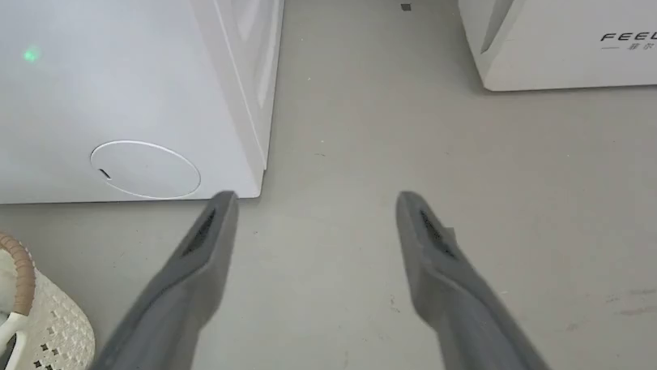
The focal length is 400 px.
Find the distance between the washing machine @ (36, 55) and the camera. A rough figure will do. ~29 cm.
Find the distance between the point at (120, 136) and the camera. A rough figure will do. ~38 cm.
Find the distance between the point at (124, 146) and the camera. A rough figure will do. ~39 cm.
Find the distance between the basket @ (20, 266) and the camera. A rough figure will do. ~29 cm.
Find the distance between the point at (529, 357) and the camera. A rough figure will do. ~7 cm.
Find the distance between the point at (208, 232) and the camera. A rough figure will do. ~10 cm.
